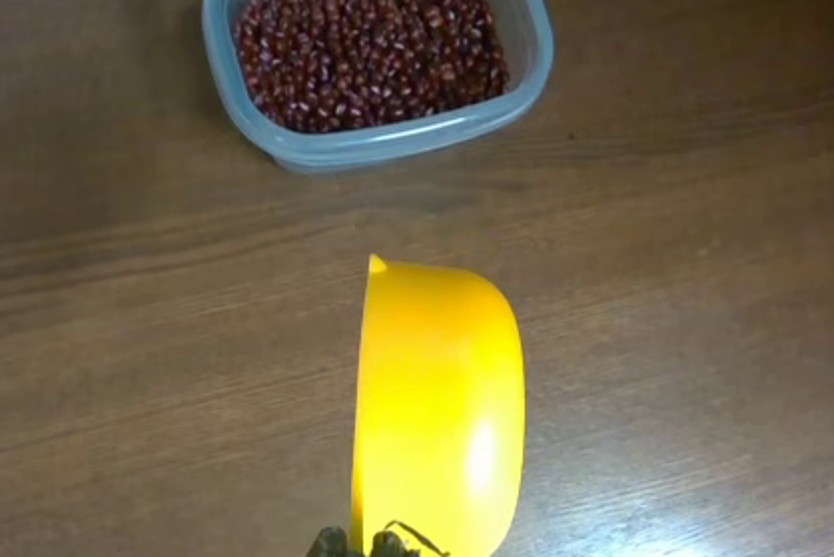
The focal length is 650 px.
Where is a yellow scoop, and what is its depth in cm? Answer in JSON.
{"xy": [439, 434], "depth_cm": 9.4}
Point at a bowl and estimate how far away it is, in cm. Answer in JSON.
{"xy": [352, 148], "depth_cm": 29.4}
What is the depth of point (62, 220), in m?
0.340
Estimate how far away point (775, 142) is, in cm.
40.8
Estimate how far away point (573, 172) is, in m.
0.385
